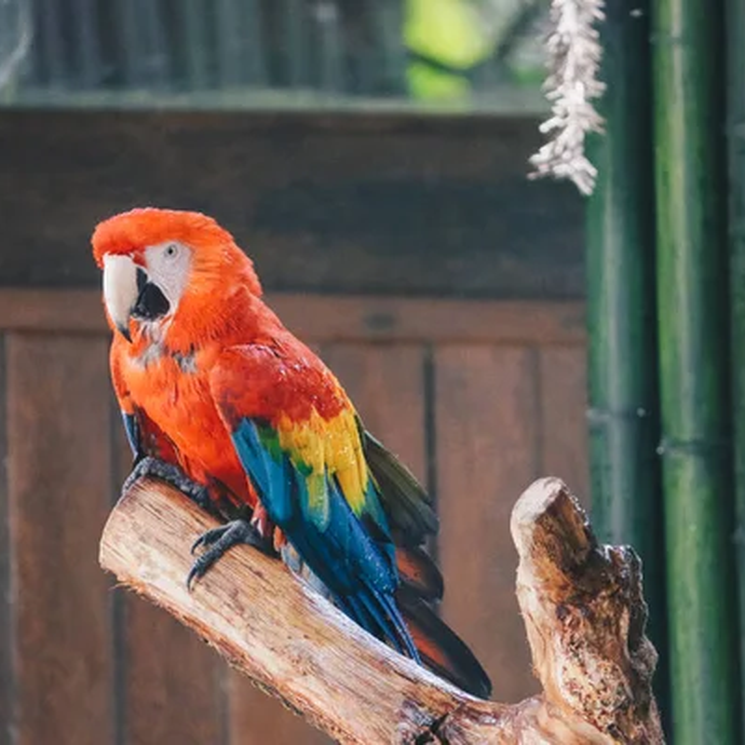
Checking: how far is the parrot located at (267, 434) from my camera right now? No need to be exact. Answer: 182 cm or so.
